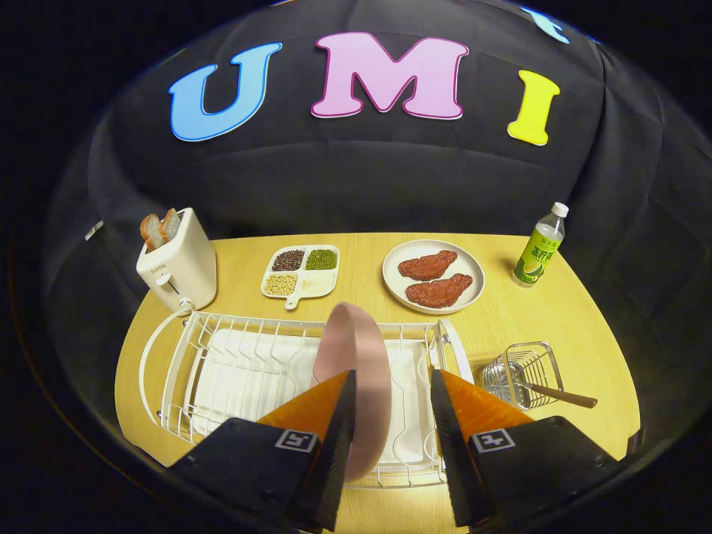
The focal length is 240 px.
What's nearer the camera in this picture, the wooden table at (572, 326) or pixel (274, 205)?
wooden table at (572, 326)
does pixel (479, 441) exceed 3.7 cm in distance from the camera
yes
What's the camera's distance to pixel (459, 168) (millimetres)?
528
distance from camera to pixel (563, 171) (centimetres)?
50.9
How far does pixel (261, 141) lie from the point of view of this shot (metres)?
0.452
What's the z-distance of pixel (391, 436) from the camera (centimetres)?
23.4
